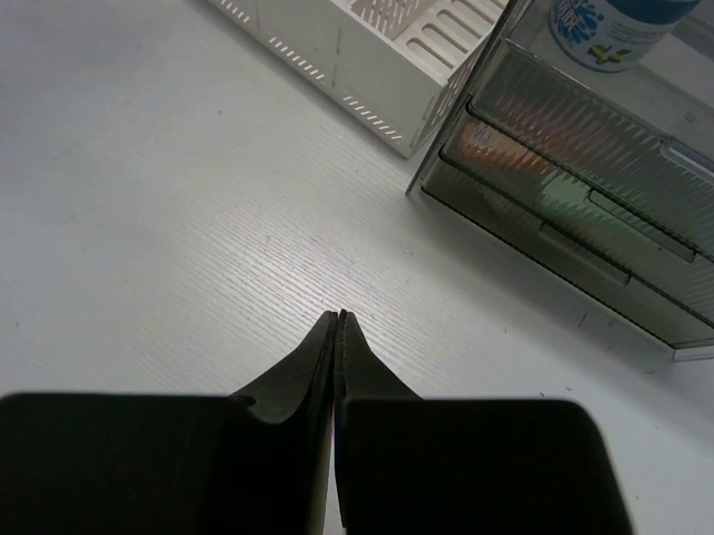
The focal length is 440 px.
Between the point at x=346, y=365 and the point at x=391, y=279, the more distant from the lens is the point at x=391, y=279.
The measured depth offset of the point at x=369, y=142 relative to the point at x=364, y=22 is 7.8 centimeters.
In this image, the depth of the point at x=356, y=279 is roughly 32.3 centimeters.
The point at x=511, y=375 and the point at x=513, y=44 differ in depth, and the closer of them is the point at x=513, y=44.
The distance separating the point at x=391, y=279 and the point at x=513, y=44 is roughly 17.4 centimeters.
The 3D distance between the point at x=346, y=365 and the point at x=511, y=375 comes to 25.5 centimeters.
